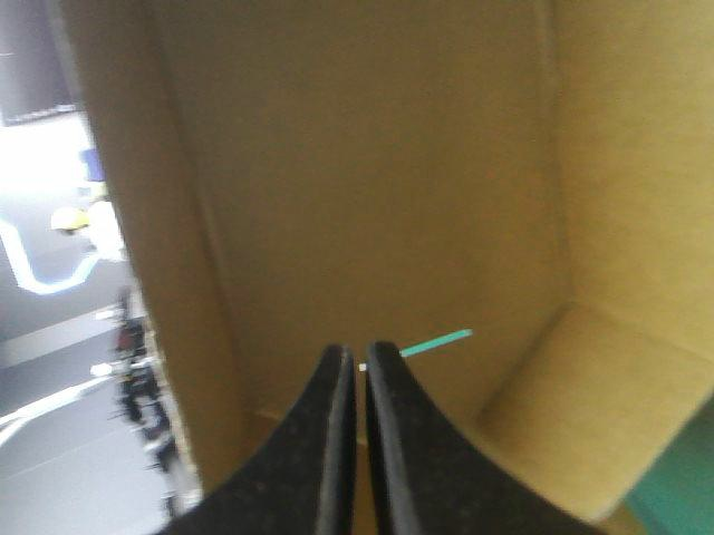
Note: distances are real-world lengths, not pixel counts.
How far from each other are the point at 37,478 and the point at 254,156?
10.466ft

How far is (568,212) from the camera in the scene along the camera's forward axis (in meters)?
0.28

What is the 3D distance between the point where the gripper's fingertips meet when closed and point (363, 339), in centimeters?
11.4

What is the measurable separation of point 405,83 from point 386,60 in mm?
12

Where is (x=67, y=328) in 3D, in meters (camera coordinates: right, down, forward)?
(-1.891, 0.587, 3.696)

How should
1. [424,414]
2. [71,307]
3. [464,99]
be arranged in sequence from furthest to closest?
[71,307], [464,99], [424,414]

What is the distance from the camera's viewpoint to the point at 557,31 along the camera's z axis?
253mm

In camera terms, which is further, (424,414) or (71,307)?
(71,307)

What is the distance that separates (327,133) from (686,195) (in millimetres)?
143

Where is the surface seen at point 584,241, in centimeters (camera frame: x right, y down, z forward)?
(11.5, 0.1, 27.5)

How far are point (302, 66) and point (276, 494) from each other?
0.559ft

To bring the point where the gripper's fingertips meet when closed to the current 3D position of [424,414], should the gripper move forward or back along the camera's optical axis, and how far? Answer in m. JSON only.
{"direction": "back", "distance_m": 0.034}

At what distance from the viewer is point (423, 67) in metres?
0.23

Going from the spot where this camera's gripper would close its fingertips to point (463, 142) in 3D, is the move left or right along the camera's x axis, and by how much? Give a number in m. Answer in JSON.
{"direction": "right", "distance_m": 0.048}

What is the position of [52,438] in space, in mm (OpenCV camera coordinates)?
(-1602, 1066, 2985)

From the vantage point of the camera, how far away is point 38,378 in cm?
341.7

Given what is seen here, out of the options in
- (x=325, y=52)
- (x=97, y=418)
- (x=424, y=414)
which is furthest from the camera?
(x=97, y=418)

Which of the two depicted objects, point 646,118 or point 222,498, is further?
point 646,118

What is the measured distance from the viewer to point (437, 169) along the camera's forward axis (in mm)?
241

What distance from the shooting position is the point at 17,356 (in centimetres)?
356.9

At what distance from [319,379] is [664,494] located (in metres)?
0.27

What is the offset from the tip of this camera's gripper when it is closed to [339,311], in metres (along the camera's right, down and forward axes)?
(-0.007, -0.002, 0.106)

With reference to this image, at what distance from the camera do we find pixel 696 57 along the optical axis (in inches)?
7.81

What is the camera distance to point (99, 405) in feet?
10.48

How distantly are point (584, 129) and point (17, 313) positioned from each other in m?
3.99

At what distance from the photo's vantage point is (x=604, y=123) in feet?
0.80

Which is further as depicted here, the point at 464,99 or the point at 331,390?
the point at 464,99
